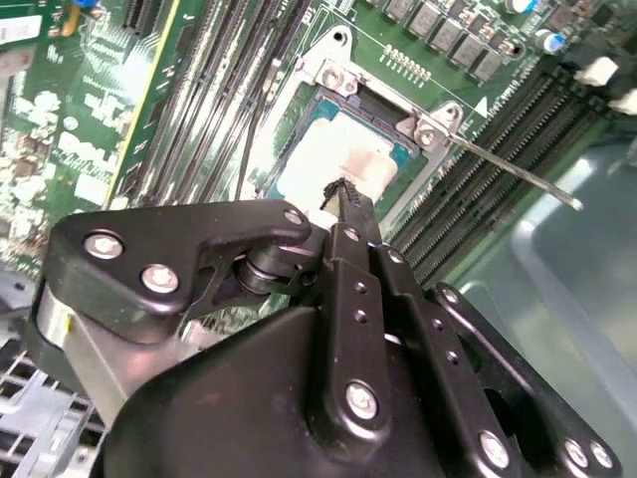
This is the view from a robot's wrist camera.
> How far would I have to move to get from the cpu at [333, 153] to the thin socket lever at [532, 179] in a straight line? Answer in mm. Roughly is fine.
78 millimetres
> camera to the spot at pixel [633, 306] longer than camera to the spot at pixel [484, 354]?
yes
> Which of these is closer to the viewer: the cpu at [333, 153] or the thin socket lever at [532, 179]?
the thin socket lever
> Is distance camera to the spot at pixel [285, 99] smaller than 350 millimetres?
yes
> The spot at pixel [217, 79] is how far from the camera? Answer in mm. Roughly is fine.
158 millimetres
> Would you say the spot at pixel [314, 255] is behind the spot at pixel [69, 196], depth-wise, from the camera's view?
no
> Tell me the distance from the camera to the spot at pixel [74, 131]. Answer in mm. Roughly is fine.
172 millimetres
> need distance the spot at pixel [69, 196] to the spot at pixel [217, 79]
Answer in mm. Roughly is fine.
97 millimetres
